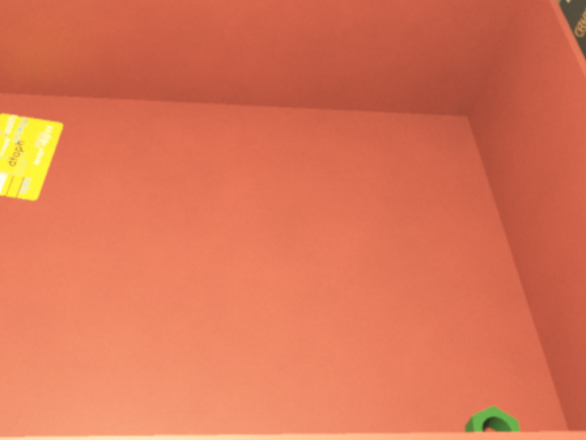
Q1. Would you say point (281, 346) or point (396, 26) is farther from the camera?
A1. Point (396, 26)

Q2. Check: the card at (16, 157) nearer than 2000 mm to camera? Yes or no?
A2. Yes

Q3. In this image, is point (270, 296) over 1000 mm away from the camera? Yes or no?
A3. No

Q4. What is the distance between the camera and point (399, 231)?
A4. 695 mm

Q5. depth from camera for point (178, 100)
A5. 745 mm

